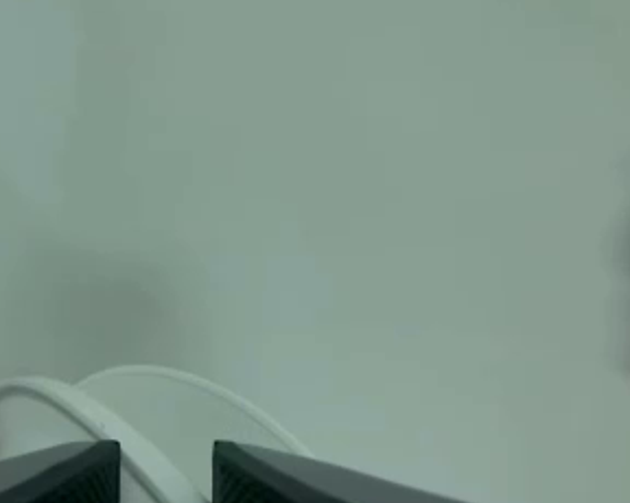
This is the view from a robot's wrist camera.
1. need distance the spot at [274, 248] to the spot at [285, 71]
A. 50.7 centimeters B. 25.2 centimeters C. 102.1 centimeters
B.
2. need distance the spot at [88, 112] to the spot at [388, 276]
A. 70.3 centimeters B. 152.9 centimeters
A.
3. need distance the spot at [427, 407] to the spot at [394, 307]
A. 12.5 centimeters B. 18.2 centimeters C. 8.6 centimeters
A.
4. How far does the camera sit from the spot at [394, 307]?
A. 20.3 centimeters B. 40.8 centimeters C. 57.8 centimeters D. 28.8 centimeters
B.
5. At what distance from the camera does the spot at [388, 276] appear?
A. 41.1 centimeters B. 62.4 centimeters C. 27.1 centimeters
A.
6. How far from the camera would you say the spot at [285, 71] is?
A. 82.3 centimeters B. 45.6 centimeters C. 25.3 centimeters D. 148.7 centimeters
B.
